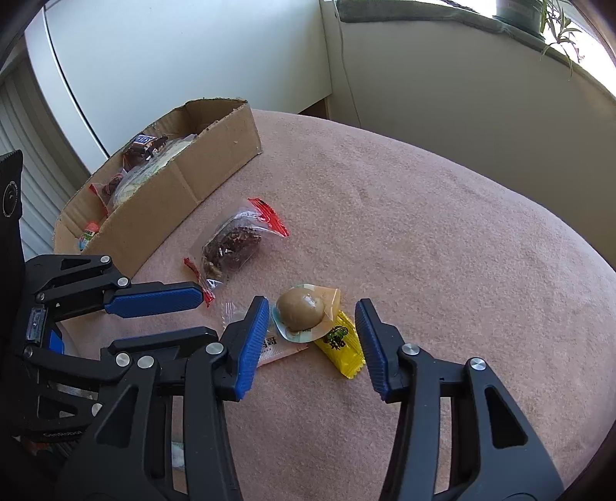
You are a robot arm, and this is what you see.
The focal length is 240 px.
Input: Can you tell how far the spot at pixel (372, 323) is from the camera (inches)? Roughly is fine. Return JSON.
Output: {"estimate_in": 4}
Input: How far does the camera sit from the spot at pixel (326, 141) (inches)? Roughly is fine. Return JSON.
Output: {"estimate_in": 9}
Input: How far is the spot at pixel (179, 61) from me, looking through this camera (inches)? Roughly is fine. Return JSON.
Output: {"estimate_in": 11}
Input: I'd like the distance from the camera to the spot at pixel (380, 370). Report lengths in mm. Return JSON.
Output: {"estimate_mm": 72}
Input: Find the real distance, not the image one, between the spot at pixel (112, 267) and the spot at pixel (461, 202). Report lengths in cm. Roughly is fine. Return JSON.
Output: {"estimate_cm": 26}
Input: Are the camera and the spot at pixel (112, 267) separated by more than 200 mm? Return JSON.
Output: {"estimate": false}
